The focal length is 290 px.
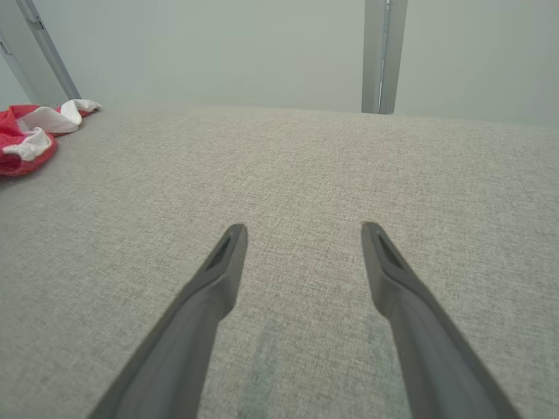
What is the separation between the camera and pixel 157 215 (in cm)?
20.7

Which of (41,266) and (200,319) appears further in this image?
(41,266)

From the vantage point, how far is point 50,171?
0.931 feet

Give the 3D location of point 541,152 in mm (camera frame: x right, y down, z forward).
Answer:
(203, -45, 208)

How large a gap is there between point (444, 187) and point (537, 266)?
0.07m

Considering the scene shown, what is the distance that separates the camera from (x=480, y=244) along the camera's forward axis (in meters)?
0.15

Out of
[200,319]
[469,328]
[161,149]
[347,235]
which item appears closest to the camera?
[200,319]

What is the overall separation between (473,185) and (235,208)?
164 mm

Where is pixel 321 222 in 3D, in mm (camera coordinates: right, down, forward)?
(27, 8, 183)

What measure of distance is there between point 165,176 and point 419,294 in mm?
223

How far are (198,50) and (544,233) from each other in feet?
2.33

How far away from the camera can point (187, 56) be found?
67.2 cm

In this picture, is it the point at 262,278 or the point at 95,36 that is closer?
the point at 262,278

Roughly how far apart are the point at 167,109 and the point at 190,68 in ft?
1.25

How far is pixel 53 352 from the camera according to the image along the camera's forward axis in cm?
14.1

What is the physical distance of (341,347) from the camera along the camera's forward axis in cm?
11.8

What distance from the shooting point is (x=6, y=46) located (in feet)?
2.49

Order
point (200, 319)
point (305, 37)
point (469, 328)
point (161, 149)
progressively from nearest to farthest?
point (200, 319) < point (469, 328) < point (161, 149) < point (305, 37)

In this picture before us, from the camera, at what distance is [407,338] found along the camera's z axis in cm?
6.9

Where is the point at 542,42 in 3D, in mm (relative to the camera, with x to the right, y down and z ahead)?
(416, -265, 414)

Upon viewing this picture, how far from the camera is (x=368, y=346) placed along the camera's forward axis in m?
0.12

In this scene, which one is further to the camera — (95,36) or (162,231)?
(95,36)

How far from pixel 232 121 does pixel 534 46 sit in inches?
19.68
